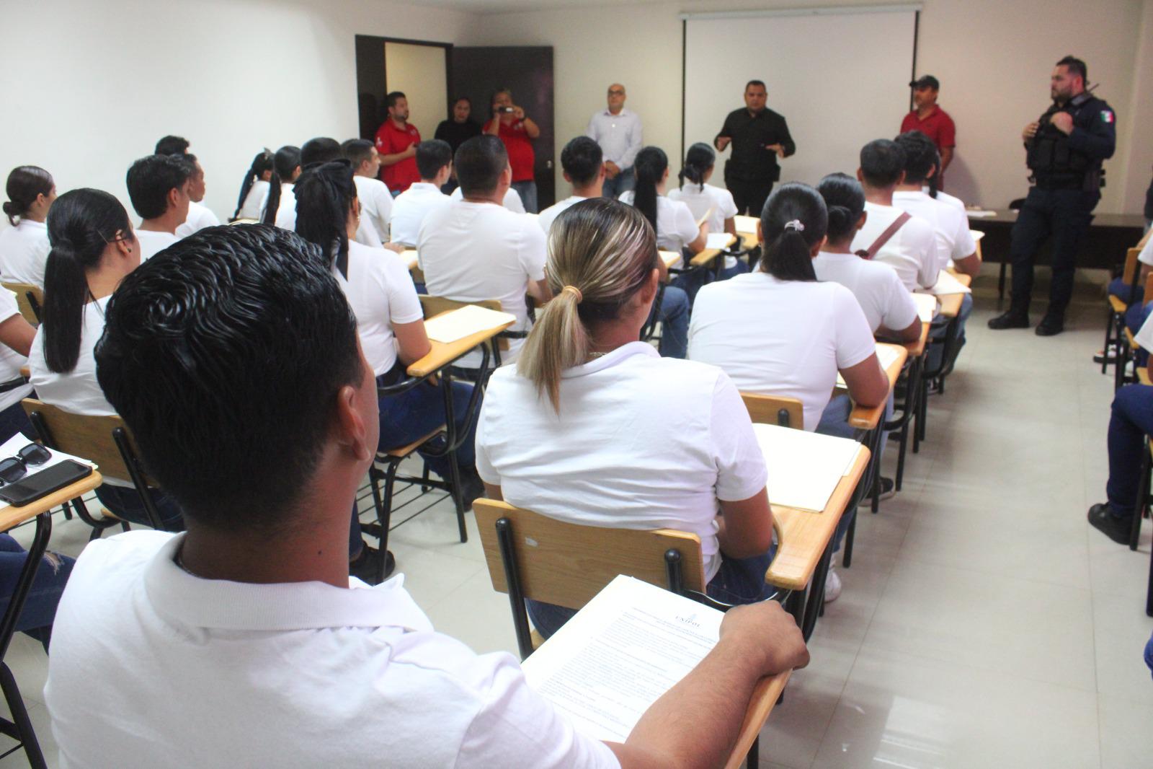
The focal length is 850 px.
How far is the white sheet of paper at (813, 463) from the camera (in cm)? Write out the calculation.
Opposite edges: (759, 446), (860, 446)
True size ~ 20.7 cm
Apparent size = 860 - 759 = 101 px
Depth = focal length * true size / apparent size = 850 * 20.7 / 101 = 174.2 cm
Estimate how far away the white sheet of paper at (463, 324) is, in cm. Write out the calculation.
Opposite edges: (430, 339), (510, 313)
True size ~ 28.8 cm
Apparent size = sqrt((510 - 430)**2 + (339 - 313)**2) = 84 px
Depth = focal length * true size / apparent size = 850 * 28.8 / 84 = 291.4 cm
